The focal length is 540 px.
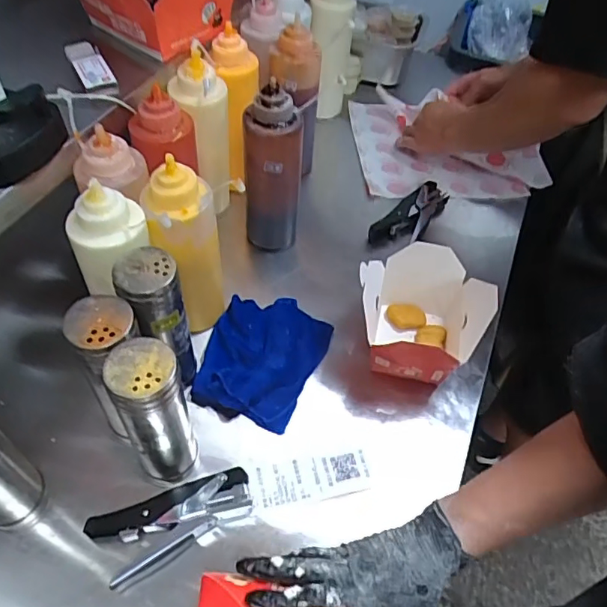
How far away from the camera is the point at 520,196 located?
0.946 metres

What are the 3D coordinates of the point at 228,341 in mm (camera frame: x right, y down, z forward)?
(-98, 50, 704)

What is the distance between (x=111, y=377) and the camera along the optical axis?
454mm

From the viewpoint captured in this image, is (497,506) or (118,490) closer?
(497,506)

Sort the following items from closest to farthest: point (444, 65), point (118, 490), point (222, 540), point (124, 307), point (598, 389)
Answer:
point (598, 389) < point (124, 307) < point (222, 540) < point (118, 490) < point (444, 65)

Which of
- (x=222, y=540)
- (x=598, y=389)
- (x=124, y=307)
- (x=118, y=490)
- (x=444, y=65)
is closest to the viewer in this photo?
(x=598, y=389)

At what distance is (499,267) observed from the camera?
2.741 feet

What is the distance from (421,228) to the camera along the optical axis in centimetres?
86.5

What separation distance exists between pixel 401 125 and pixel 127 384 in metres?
0.780

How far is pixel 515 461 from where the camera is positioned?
1.473 feet

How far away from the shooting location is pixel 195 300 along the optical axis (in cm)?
71.2

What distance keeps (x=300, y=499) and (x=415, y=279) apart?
1.050ft

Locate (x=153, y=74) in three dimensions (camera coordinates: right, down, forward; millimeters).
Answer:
(-213, -326, 764)

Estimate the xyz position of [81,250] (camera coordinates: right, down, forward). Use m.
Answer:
(-0.229, -0.055, 0.553)

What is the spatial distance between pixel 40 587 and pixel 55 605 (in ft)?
0.142

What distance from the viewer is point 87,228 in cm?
54.1

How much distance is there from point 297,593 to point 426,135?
2.429ft

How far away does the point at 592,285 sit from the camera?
29.27 inches

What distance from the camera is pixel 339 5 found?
91.9cm

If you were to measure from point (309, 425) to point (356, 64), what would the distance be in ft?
2.476

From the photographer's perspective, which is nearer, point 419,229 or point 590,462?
point 590,462

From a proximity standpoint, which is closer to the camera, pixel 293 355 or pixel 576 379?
pixel 576 379

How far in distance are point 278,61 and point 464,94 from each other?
1.220 ft
